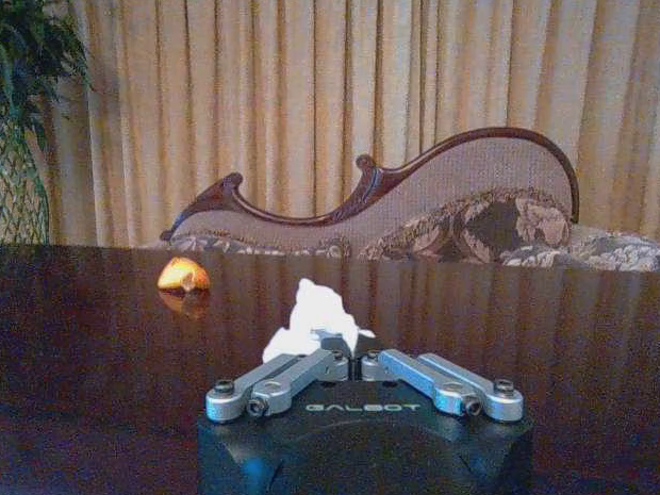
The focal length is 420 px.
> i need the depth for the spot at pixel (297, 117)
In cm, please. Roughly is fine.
The depth is 220 centimetres.
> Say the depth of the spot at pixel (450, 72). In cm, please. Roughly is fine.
Somewhere near 207 centimetres.
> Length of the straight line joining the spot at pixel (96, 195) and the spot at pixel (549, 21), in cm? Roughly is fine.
I get 258 centimetres.
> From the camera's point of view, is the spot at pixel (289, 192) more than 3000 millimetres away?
No.
